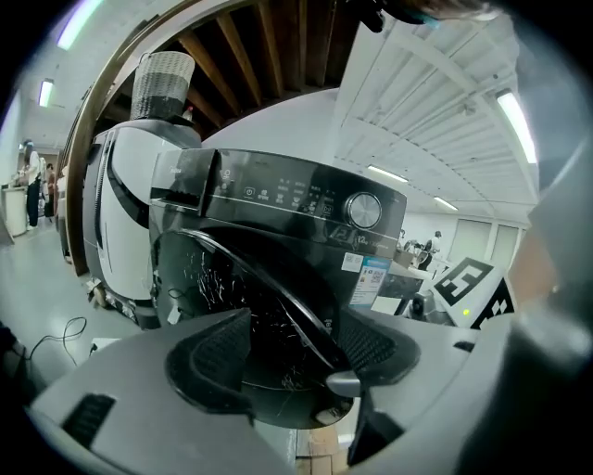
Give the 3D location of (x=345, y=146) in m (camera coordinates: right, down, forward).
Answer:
(1.205, -2.285, 2.973)

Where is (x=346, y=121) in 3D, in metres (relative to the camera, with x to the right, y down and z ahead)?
(0.947, -2.179, 2.075)

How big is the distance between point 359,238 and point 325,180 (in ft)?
0.388

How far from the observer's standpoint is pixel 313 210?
23.1cm

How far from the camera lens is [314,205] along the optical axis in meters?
0.230

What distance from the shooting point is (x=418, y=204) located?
4.338m

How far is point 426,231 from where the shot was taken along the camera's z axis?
4.626 m

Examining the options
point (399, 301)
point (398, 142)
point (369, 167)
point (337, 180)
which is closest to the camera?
point (337, 180)

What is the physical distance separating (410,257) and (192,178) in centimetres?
519.6

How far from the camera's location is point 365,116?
1802 millimetres

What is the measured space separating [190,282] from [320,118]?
207.4 centimetres

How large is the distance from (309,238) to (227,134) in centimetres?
197.1

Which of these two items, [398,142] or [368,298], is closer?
[368,298]

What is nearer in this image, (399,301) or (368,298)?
(368,298)

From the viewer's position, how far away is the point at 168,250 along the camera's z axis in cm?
25.1

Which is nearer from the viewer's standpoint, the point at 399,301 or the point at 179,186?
the point at 179,186

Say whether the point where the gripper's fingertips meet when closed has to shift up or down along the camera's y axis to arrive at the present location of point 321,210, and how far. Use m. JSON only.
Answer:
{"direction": "up", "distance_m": 0.102}

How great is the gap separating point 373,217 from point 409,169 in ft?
14.359

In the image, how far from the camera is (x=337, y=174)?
0.730 feet

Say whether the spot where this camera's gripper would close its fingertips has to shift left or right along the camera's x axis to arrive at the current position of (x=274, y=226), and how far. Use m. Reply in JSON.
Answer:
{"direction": "left", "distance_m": 0.045}

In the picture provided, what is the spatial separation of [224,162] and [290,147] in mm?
1624

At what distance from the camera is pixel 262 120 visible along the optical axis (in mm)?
1390

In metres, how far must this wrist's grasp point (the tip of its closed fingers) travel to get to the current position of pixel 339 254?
0.154

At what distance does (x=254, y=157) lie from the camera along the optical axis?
0.220 m

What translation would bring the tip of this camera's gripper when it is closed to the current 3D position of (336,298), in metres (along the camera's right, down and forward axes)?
(0.073, 0.064, 0.150)

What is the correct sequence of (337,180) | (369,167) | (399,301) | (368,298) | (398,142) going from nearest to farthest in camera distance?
(337,180) < (368,298) < (399,301) < (398,142) < (369,167)

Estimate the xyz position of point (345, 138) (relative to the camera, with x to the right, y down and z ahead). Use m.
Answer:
(1.095, -2.243, 2.645)
